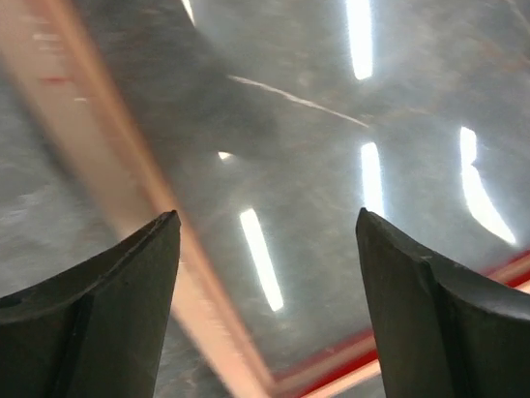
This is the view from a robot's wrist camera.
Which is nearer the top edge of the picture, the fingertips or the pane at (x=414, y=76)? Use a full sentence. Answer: The pane at (x=414, y=76) is closer to the top edge than the fingertips.
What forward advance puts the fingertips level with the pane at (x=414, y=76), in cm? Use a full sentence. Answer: Along the tool axis, the pane at (x=414, y=76) sits beyond the tool tip by 6.4 centimetres.
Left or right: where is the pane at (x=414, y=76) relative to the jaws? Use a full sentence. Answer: To reach the pane at (x=414, y=76), the hand has to go right.
